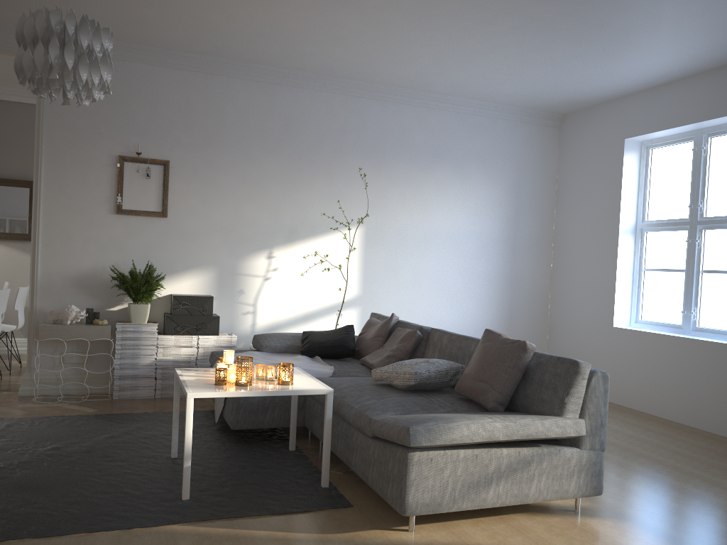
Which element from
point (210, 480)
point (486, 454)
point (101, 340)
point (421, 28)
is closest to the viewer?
point (486, 454)

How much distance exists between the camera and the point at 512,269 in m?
6.44

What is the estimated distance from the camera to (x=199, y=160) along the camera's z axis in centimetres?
527

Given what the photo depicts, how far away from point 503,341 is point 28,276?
5.56 metres

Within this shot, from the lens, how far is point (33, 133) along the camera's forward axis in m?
6.70

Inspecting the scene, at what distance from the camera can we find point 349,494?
3.11m

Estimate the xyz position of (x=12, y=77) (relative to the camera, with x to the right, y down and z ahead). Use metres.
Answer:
(-3.42, -1.99, 6.13)

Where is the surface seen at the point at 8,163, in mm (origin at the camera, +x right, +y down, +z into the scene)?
(-3738, -1251, 6623)

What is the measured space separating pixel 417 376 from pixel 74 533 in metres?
1.77

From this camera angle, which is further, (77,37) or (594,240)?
(594,240)

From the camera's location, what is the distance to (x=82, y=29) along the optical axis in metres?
2.40

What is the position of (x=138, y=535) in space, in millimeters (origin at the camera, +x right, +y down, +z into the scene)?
(-911, 1023, 2544)

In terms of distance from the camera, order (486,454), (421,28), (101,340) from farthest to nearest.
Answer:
(101,340) > (421,28) > (486,454)

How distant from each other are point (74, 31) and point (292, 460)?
2401 mm

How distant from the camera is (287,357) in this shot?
14.8 feet

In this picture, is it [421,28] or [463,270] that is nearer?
[421,28]

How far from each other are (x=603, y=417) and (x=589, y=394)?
14 centimetres

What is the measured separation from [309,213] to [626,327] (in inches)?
120

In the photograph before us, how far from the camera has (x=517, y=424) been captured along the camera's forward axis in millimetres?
2768

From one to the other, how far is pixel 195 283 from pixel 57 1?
2269 mm

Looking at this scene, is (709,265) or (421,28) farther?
(709,265)

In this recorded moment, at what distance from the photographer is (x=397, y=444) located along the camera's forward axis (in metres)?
2.74

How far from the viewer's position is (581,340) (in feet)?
20.2
